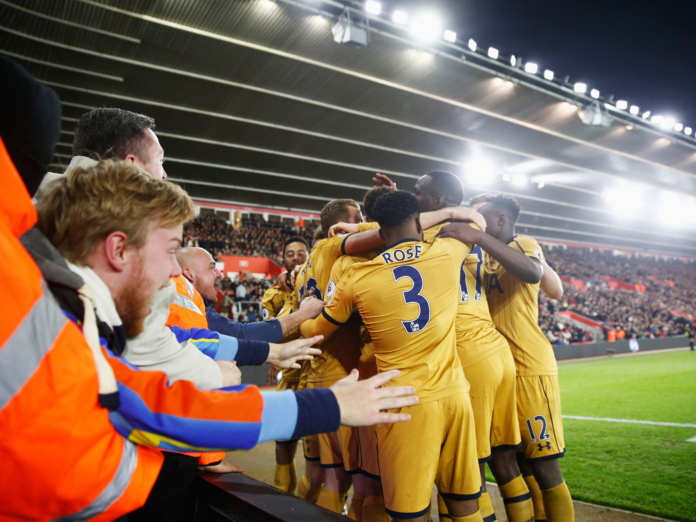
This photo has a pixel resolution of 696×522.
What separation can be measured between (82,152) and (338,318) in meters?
1.63

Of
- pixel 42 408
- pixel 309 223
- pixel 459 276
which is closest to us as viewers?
pixel 42 408

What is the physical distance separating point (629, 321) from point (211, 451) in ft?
122

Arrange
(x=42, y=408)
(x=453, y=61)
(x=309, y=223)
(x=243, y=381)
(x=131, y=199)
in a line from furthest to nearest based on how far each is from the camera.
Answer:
(x=309, y=223) → (x=453, y=61) → (x=243, y=381) → (x=131, y=199) → (x=42, y=408)

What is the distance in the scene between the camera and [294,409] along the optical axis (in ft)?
3.55

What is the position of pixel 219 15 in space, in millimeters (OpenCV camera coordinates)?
(-4156, -7924, 13664)

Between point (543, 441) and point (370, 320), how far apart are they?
5.28ft

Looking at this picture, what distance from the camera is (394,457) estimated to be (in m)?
2.23

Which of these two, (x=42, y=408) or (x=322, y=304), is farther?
(x=322, y=304)

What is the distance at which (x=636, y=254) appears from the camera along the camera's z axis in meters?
44.4

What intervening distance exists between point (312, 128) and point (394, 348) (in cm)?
1839

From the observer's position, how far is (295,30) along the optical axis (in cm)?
1461

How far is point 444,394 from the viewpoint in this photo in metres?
2.30

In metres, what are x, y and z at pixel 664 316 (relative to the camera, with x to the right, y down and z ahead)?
(25.20, 4.42, 33.72)

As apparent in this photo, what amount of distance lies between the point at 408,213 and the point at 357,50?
1510cm

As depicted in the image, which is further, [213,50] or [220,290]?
[220,290]

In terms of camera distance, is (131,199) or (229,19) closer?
(131,199)

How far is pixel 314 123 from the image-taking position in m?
19.1

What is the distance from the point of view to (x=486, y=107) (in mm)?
19406

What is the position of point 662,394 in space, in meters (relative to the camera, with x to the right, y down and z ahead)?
(6.72, 2.84, 9.06)

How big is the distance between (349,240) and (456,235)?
0.74 metres

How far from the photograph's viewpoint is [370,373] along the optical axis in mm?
2953

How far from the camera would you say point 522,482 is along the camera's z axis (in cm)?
291
